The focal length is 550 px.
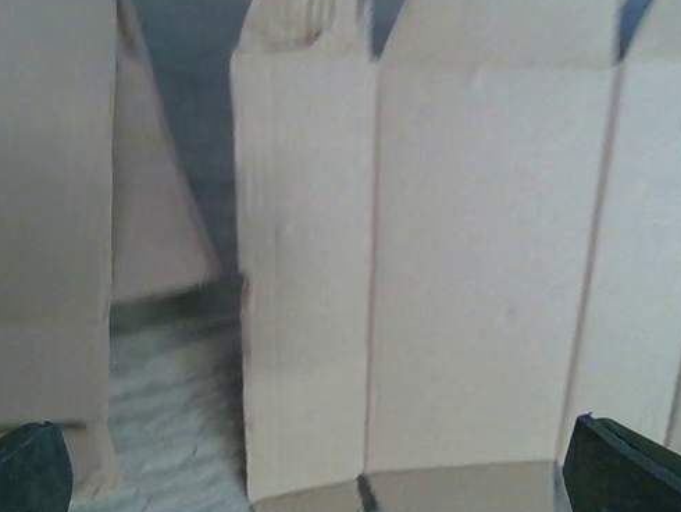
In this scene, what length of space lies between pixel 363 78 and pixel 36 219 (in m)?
0.124

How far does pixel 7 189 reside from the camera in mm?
186

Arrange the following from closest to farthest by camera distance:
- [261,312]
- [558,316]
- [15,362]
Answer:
[15,362] → [261,312] → [558,316]

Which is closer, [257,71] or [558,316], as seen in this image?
[257,71]

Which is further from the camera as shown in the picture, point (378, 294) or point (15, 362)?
point (378, 294)

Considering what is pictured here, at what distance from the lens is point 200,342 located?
0.774 ft

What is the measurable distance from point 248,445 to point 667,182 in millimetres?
190

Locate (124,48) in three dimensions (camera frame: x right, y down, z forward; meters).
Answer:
(-0.098, -0.094, 0.241)

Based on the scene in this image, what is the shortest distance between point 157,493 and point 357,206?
133mm

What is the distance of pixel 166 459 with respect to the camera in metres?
0.211

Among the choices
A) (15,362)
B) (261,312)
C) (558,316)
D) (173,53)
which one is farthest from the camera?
(173,53)

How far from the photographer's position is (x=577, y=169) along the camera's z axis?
0.666 feet

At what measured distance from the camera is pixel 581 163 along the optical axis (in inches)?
7.98

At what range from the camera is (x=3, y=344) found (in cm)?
16.6

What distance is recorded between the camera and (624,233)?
212 mm

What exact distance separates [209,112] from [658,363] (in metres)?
0.240

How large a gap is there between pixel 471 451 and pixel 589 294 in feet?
0.271

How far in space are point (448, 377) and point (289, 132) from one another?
0.378ft

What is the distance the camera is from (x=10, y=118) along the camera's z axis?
0.196 meters

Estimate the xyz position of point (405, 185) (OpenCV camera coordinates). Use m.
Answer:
(0.023, -0.025, 0.195)

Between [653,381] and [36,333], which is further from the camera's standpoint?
[653,381]

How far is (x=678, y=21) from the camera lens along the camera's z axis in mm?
188

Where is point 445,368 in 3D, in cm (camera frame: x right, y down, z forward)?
(4.2, 4.5, 21.9)
